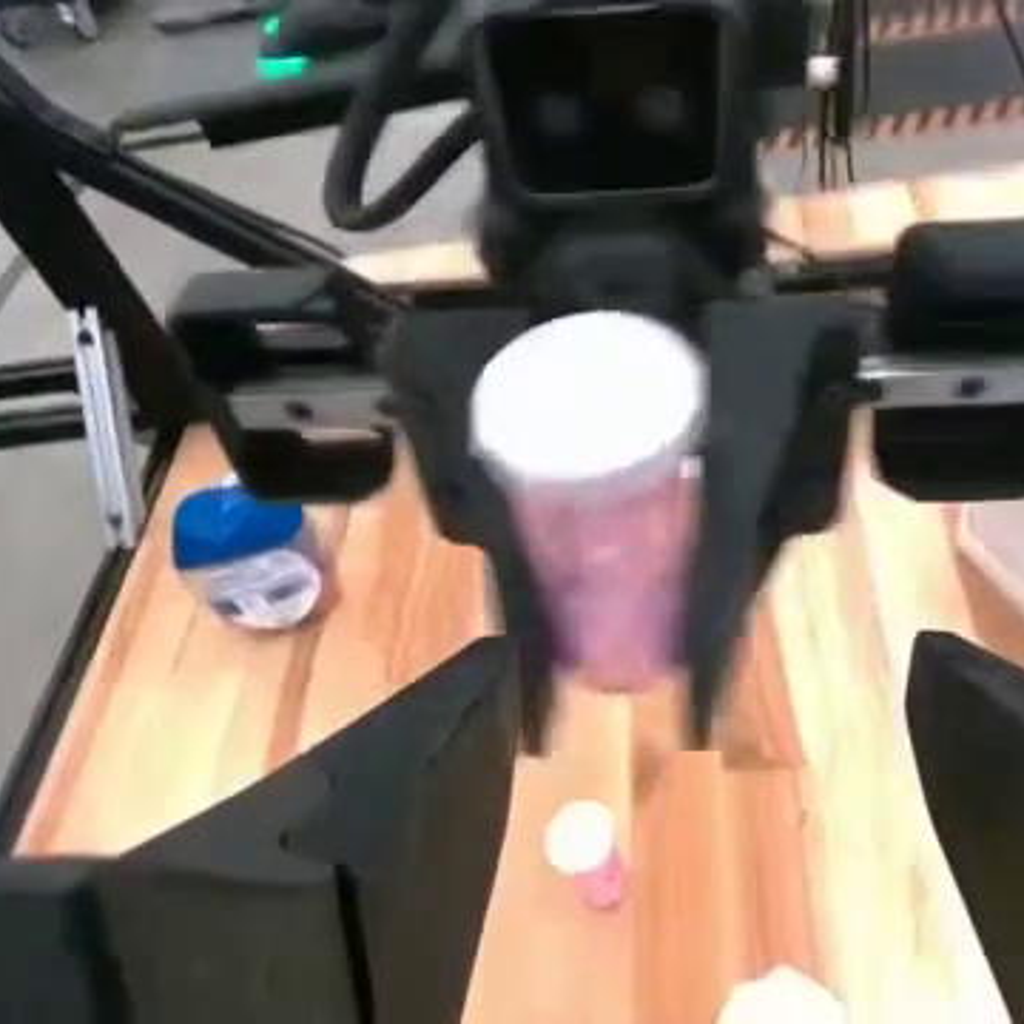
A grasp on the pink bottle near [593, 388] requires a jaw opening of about 25 millimeters.
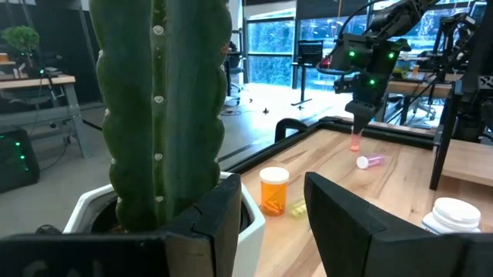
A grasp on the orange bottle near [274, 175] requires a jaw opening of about 39 millimeters.
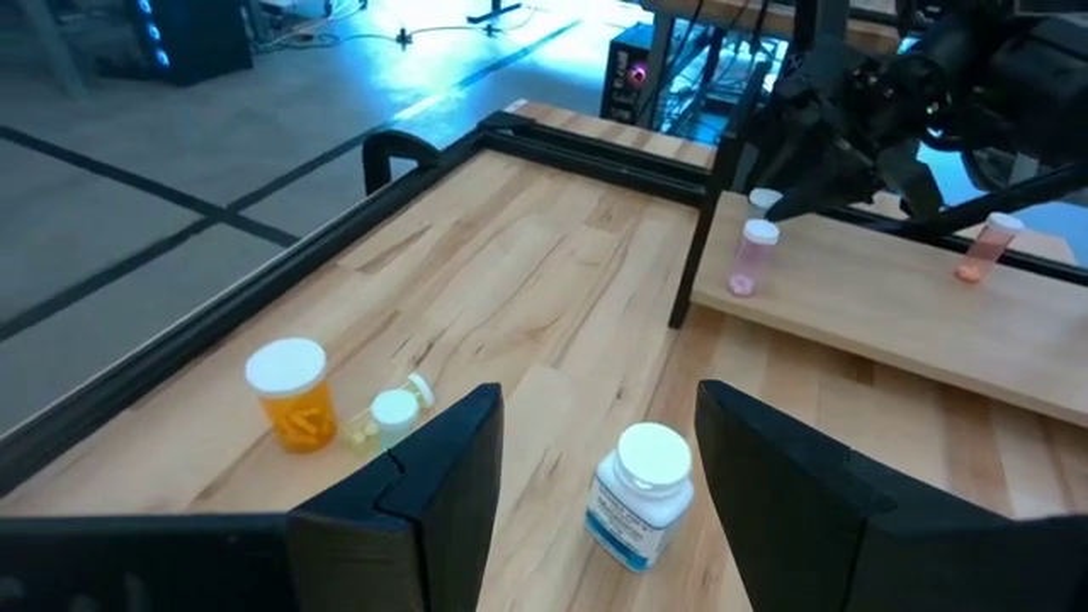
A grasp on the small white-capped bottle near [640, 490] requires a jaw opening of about 51 millimeters.
